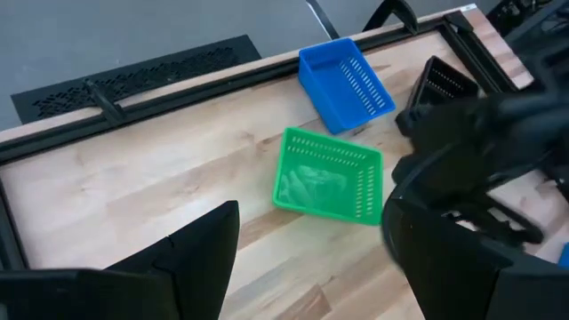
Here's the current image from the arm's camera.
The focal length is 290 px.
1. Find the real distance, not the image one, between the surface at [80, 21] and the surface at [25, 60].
Approximately 12.0 inches
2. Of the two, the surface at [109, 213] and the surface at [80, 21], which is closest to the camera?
The surface at [109, 213]
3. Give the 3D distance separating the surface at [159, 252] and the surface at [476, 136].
Approximately 8.4 inches
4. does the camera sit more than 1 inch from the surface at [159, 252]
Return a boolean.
True
